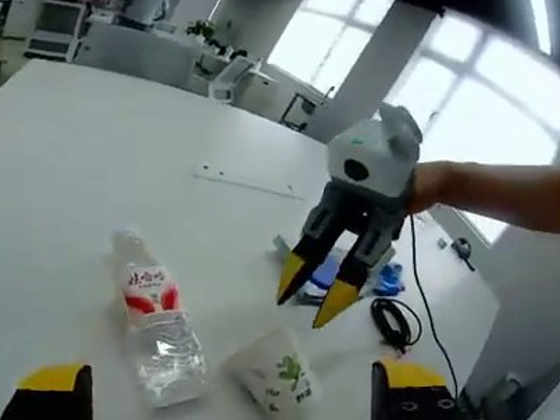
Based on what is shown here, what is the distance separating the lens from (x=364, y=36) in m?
3.14

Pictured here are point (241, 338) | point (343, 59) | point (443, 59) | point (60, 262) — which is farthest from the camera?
point (343, 59)

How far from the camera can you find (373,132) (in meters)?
0.23

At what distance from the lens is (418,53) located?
2578 millimetres

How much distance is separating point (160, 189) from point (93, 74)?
612 mm

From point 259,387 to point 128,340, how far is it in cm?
11.9

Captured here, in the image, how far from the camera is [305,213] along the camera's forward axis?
645 mm

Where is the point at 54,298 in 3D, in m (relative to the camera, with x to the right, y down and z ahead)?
(-0.202, 0.077, 0.198)

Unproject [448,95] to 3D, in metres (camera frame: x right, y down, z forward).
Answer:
(1.679, -1.136, 2.371)

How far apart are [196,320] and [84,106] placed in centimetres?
53.9

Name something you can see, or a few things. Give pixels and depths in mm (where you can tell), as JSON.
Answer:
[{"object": "tipped paper cup", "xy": [280, 378], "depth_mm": 217}, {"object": "water bottle", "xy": [154, 320]}]

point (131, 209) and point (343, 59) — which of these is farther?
point (343, 59)

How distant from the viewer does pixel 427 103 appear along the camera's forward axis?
2.54m

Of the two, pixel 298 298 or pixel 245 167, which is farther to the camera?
pixel 245 167

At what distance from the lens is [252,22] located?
4.81 meters

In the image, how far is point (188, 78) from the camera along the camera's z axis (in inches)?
42.18

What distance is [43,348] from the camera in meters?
0.16

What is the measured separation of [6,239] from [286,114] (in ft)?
11.29
